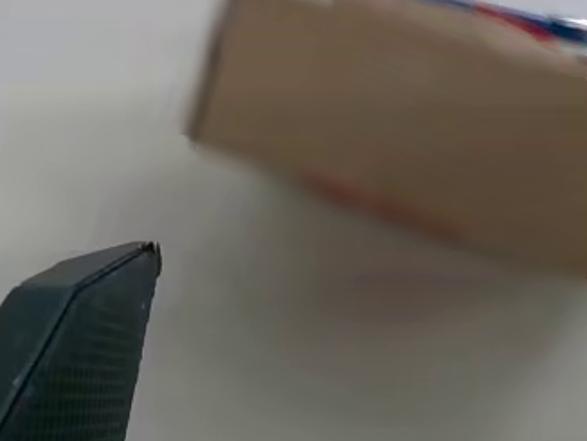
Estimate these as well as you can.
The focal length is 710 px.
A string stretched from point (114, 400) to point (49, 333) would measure 2 centimeters.
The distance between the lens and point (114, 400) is 9 centimeters.
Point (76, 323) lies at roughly 7 centimeters from the camera.
